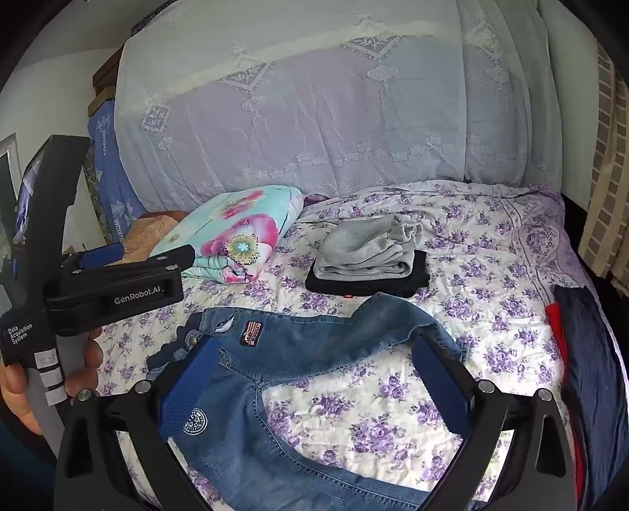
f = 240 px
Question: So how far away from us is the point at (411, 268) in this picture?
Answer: 50.8 centimeters

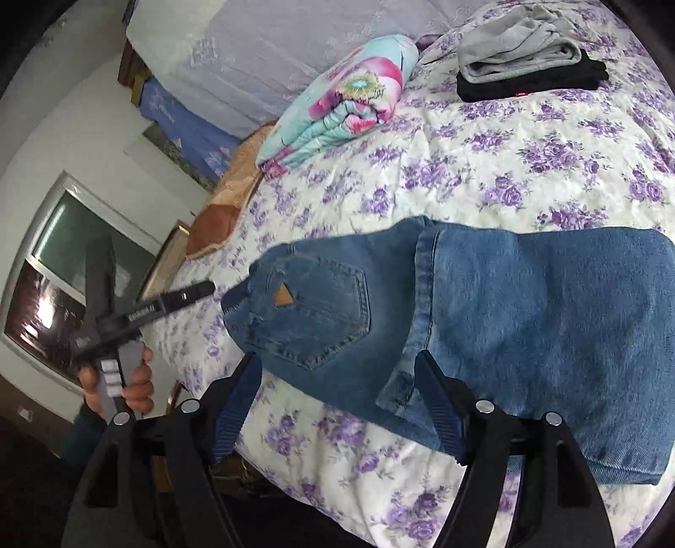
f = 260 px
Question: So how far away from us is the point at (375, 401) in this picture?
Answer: 16.6 centimeters

